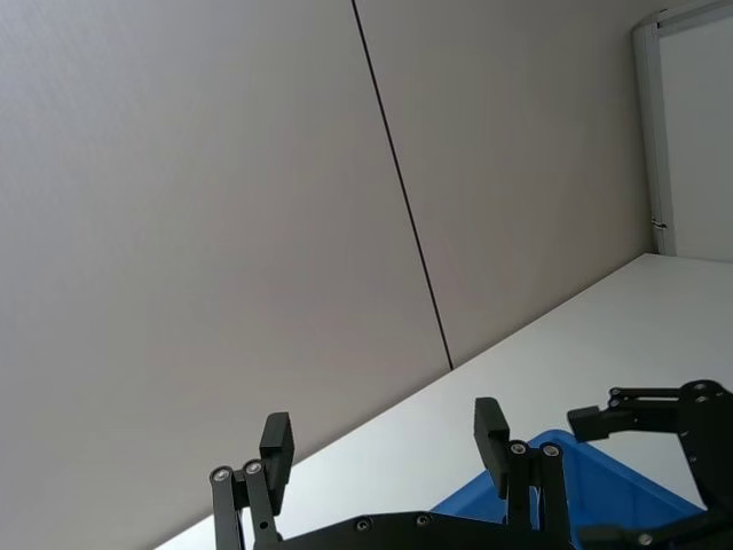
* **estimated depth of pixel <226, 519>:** 14.3 centimeters
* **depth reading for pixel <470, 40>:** 54.4 centimeters
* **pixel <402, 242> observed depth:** 54.6 centimeters
